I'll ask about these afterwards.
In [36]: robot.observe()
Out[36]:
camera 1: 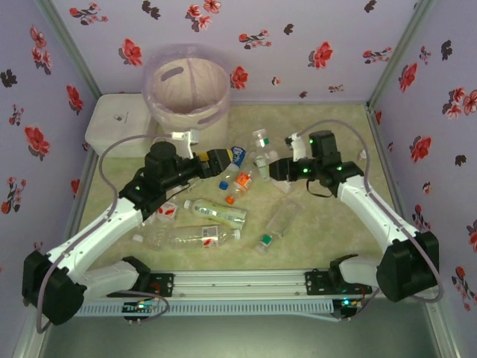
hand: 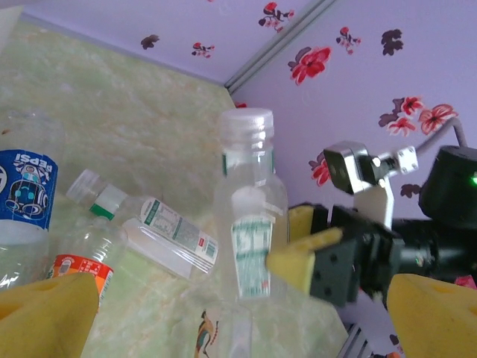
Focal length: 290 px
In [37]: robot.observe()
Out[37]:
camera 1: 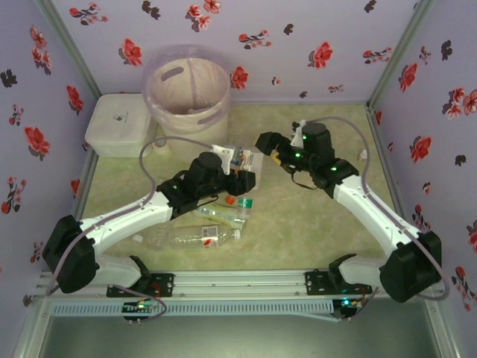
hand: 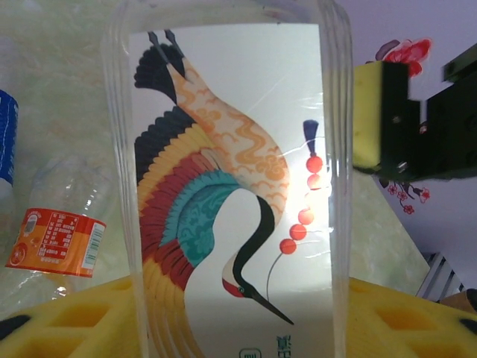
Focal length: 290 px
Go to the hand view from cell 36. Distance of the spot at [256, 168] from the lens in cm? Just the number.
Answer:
21.6
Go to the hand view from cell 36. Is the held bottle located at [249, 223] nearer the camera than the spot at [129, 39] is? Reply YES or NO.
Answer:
YES.
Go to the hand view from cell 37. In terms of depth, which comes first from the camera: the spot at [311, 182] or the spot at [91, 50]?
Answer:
spot at [311, 182]
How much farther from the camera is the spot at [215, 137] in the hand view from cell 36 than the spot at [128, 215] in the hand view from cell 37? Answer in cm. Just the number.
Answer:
60.0
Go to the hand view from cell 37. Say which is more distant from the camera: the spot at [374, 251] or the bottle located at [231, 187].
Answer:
spot at [374, 251]
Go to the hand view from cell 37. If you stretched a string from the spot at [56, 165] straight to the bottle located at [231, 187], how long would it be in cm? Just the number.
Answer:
27.6
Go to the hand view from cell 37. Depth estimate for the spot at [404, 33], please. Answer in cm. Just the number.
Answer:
53.8
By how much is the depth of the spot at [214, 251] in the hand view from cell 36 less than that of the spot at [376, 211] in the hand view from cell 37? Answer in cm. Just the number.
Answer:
13.8
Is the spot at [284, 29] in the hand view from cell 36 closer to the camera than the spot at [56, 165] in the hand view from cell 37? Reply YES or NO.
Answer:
NO.
